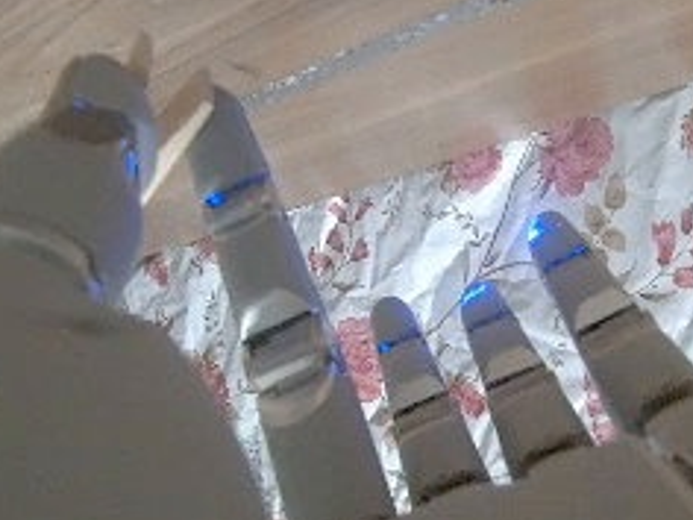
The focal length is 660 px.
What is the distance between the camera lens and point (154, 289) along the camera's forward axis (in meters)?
0.778

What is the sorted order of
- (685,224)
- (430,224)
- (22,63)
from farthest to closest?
(430,224) > (685,224) > (22,63)

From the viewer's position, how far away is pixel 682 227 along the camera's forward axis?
0.462m

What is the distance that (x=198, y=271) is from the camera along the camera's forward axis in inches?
29.00

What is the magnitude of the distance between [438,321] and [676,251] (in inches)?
8.25

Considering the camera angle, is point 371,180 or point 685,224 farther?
point 371,180

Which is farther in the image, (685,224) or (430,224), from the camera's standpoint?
(430,224)

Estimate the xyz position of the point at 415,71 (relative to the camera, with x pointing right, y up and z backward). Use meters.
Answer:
(0.038, 0.088, -0.348)

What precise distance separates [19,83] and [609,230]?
15.47 inches

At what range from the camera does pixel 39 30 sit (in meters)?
0.245

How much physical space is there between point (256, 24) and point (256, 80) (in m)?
0.055

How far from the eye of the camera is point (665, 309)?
46.3 centimetres

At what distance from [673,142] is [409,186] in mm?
224

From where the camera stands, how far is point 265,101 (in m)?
0.352

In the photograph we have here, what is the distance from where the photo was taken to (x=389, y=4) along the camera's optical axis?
26.9 cm

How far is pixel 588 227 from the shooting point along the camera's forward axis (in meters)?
0.502

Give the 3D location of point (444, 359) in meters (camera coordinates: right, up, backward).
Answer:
(0.091, -0.083, -0.579)

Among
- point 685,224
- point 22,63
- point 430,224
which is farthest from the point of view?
point 430,224

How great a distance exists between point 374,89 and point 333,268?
0.970 ft

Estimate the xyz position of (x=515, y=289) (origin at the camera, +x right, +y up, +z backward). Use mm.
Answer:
(145, -23, -540)

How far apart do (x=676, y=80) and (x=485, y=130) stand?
0.458ft

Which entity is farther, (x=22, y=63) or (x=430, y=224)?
(x=430, y=224)

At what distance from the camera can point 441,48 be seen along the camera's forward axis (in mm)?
321
